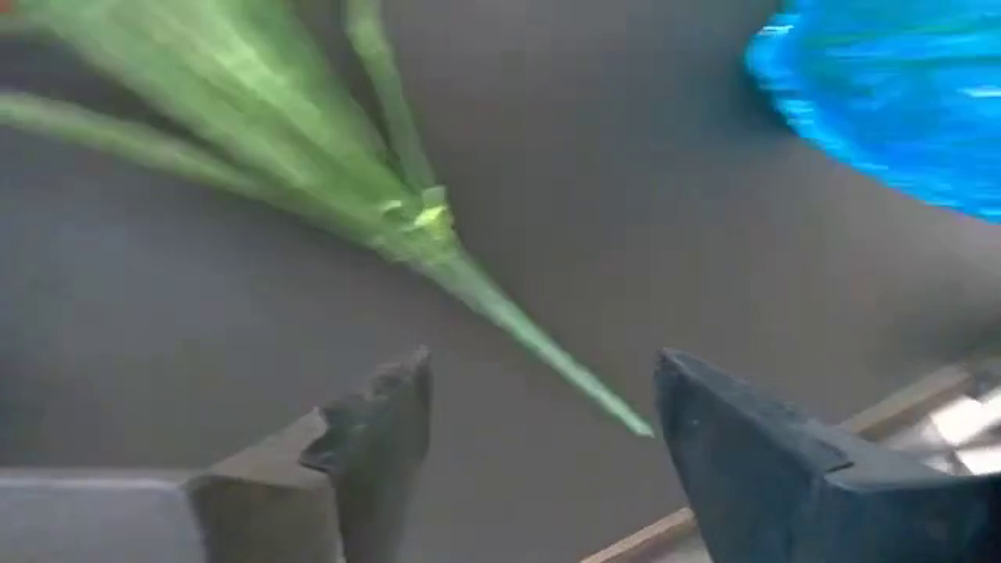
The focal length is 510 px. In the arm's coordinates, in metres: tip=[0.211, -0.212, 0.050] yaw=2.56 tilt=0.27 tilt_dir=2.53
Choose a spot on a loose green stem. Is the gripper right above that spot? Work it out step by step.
Loose green stem: pixel (516, 329)
Spot straight below the gripper: (481, 275)
Offset right in the picture ≈ 0.012 m
Offset up in the picture ≈ -0.021 m
Picture right, in the arm's axes = (cos(yaw), sin(yaw)) = (cos(2.56), sin(2.56)) = (-0.836, 0.549)
Picture up, in the arm's axes = (-sin(yaw), cos(yaw)) = (-0.549, -0.836)
Move = offset right × picture right + offset up × picture up = 0.012 × (-0.836, 0.549) + (-0.021) × (-0.549, -0.836) = (0.001, 0.024) m
Target = tip + move = (0.211, -0.212) + (0.001, 0.024) = (0.212, -0.188) m
Length of the move = √(0.001² + 0.024²) = 0.024 m
Lined up (within 0.02 m)? 0.024 ≥ 0.02, so no
